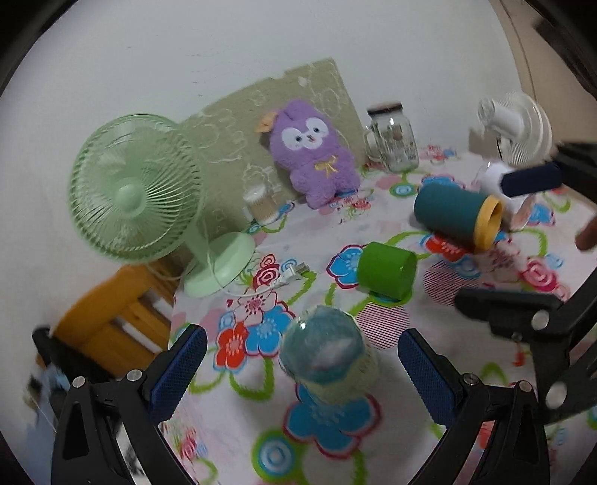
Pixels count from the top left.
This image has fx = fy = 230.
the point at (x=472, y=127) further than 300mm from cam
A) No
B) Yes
B)
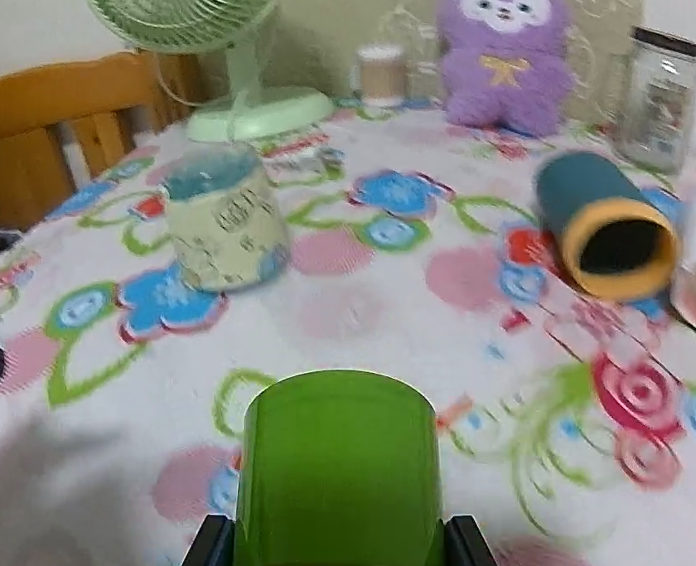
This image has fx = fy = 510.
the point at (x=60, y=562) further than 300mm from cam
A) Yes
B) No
B)
